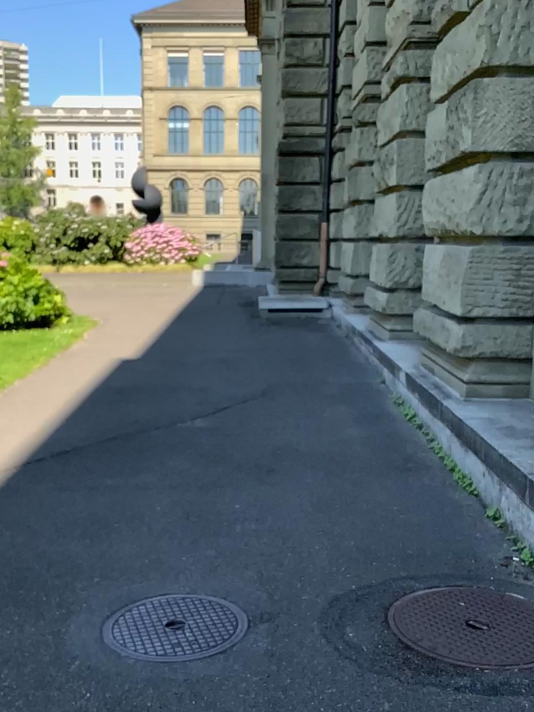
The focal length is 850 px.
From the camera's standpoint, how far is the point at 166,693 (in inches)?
105

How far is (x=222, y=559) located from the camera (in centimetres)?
374

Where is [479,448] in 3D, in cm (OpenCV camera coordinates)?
(111, 49, 450)

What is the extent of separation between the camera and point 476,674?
2.79 metres

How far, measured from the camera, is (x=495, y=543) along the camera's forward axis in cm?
392

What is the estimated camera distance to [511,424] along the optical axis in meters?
4.58

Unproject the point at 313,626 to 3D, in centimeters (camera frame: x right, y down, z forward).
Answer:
(17, 99, 312)

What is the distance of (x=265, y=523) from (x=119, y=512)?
76cm

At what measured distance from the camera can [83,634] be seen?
3.05m

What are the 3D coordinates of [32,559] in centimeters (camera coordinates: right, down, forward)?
(-104, 90, 372)

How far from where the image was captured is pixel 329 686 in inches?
107

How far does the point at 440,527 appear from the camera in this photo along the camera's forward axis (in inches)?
162

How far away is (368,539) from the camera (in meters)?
3.96
